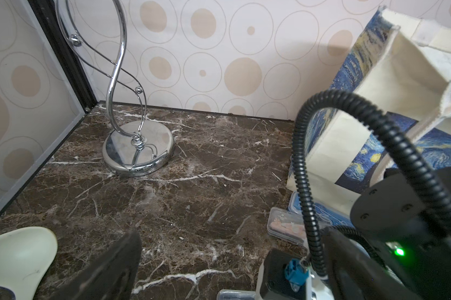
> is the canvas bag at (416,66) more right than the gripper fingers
yes
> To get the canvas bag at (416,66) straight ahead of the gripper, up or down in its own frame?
up
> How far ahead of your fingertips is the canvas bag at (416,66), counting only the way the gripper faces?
approx. 13 cm
